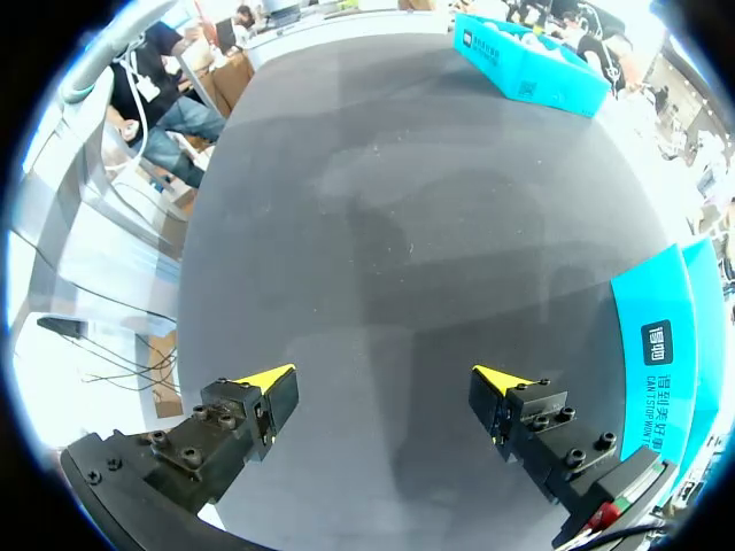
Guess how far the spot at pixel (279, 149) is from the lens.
0.340 m
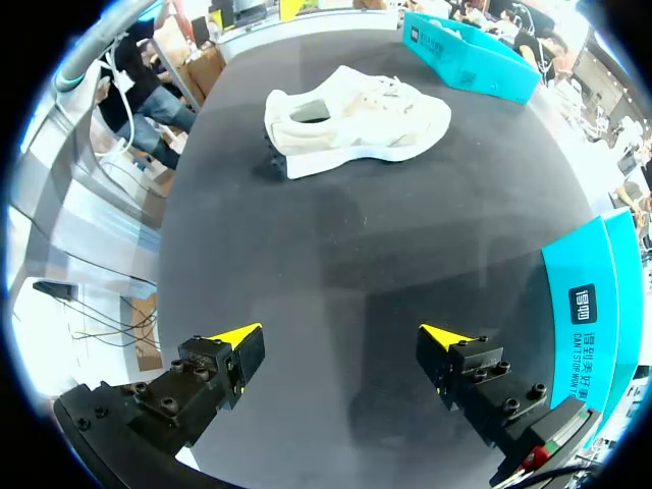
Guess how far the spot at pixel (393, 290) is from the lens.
0.243 m
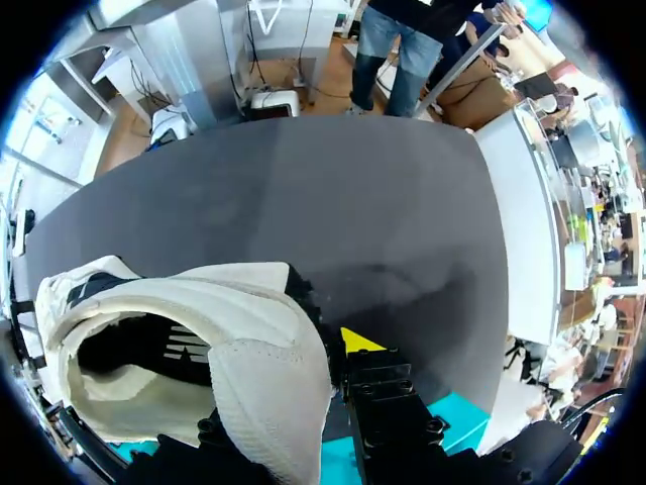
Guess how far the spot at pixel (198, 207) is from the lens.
0.307 m
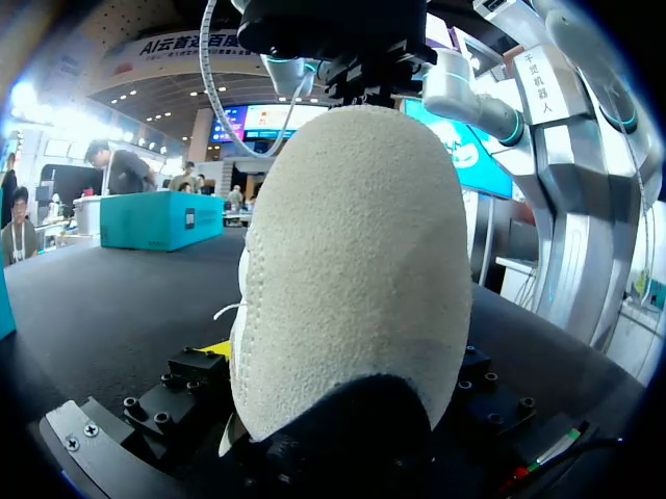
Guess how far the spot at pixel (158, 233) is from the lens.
0.392 m
